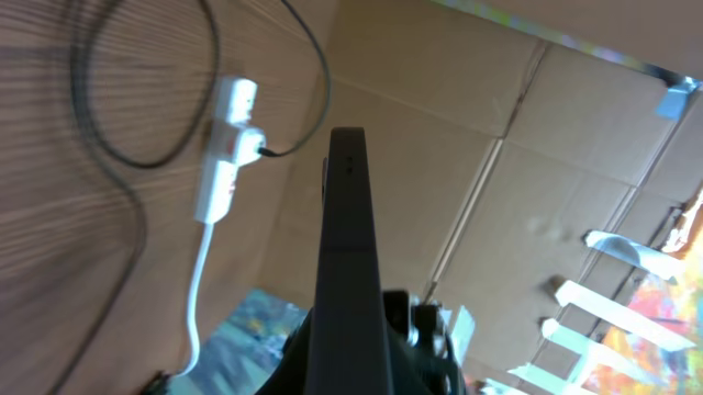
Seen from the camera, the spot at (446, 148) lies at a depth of 823 mm.
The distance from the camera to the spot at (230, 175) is 509 mm.
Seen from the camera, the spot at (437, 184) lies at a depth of 848 mm.
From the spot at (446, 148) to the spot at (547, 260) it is 365 mm.
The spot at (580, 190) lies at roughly 795 mm from the camera.
